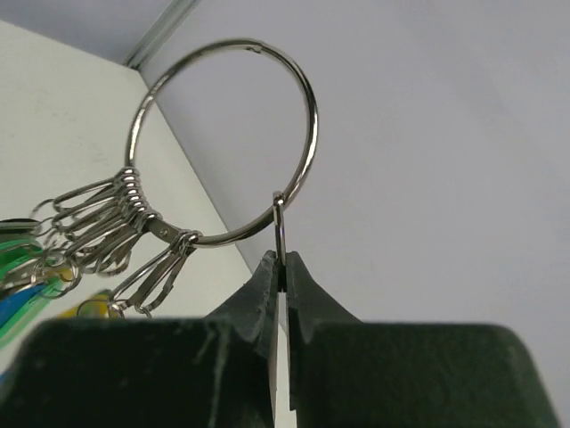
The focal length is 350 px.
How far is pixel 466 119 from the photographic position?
1.898 ft

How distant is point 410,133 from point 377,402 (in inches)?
25.42

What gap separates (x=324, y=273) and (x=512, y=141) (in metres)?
0.400

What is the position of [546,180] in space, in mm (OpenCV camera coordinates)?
(410, -57, 540)

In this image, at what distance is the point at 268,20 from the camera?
27.94 inches

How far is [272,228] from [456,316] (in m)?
0.385

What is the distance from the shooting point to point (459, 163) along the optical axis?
0.588 m

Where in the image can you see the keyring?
[308,116]

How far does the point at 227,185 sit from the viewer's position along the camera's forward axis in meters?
0.778

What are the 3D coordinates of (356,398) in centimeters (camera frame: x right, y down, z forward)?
(0.6, 1.6, 3.0)

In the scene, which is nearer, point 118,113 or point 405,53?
point 405,53

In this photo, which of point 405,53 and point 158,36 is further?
point 158,36

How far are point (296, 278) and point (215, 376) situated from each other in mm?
77

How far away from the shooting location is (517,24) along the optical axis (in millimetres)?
539

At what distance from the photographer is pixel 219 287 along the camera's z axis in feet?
2.062

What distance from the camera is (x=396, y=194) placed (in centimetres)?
63.4

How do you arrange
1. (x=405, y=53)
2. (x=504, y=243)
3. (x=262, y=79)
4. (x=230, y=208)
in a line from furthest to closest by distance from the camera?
(x=230, y=208) > (x=262, y=79) > (x=405, y=53) > (x=504, y=243)

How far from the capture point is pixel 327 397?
33mm
